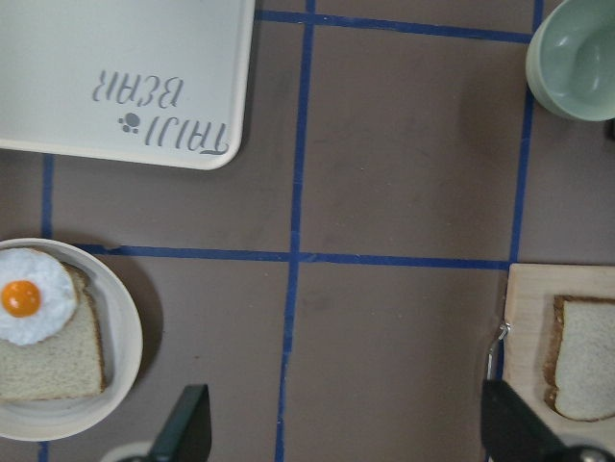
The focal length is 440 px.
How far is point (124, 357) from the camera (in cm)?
44.3
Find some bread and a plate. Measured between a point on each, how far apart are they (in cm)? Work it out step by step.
Bread: at (579, 365), depth ≈ 47.8 cm
Plate: at (29, 421), depth ≈ 44.2 cm
Offset in the image plane ≈ 57.5 cm
Depth offset = 47.8 - 44.2 = 3.6 cm
Distance = √(offset in the image plane² + depth offset²) = √(57.5² + 3.6²) = 57.6 cm
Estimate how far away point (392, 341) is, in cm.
47.8
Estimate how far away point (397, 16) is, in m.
0.446
